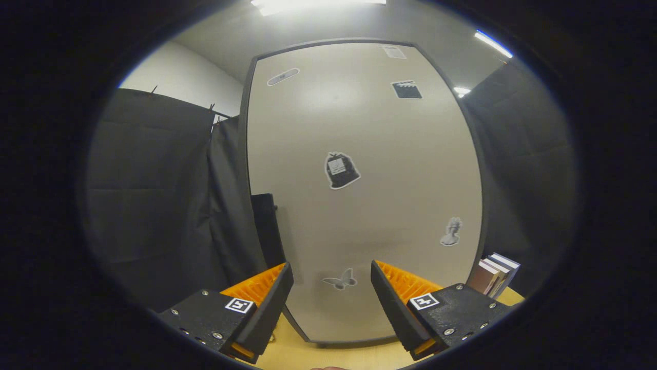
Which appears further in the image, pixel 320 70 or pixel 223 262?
pixel 223 262

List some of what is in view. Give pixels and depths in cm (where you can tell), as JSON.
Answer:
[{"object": "butterfly", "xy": [340, 280], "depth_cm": 20.8}, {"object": "tall beige cabinet", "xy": [359, 154], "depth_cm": 21.2}, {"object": "dark narrow panel", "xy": [267, 226]}, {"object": "light wooden tabletop", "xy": [328, 354]}]

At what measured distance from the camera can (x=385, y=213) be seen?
205mm

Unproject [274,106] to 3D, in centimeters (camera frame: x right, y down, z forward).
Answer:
(-9.6, -15.2, 23.0)

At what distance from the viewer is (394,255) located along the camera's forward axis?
20.1 cm

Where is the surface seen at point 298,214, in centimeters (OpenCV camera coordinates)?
(-4.7, 4.2, 21.8)

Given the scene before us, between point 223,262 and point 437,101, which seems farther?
point 223,262

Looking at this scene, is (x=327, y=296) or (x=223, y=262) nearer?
(x=327, y=296)

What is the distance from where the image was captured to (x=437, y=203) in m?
0.197

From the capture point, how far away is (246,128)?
0.230 m

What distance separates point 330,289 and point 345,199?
0.542 feet

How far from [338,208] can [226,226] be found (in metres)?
1.177

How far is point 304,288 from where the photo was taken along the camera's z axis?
214 millimetres

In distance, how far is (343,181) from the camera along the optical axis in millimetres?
213

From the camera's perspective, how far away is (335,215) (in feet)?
0.696

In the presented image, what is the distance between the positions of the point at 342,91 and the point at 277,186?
7.66 inches

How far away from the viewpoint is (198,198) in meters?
0.919

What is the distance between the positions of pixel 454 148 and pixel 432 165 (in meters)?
0.056
